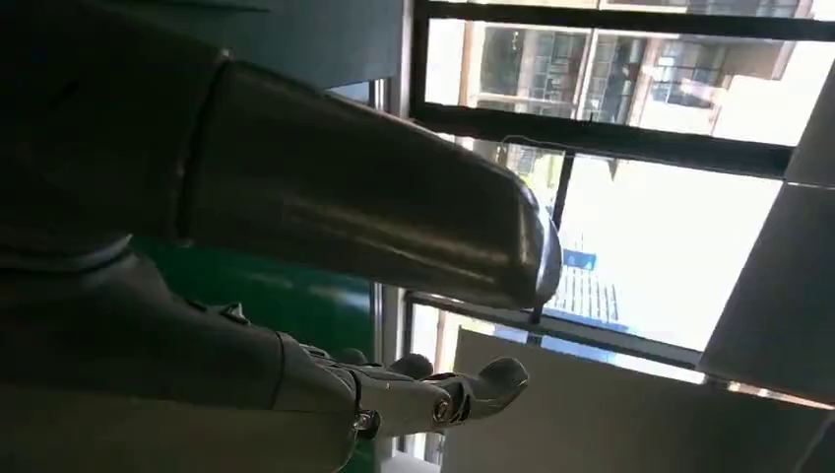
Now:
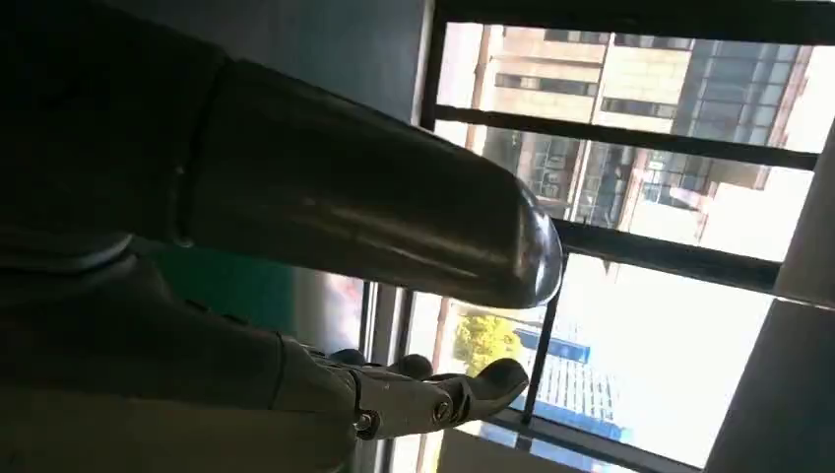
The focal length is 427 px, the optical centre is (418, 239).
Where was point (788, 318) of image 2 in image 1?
[795, 205]
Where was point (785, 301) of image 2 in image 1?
[795, 185]
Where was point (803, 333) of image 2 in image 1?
[811, 222]
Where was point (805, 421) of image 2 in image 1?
[804, 306]
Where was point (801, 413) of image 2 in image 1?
[800, 299]
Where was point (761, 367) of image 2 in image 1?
[765, 258]
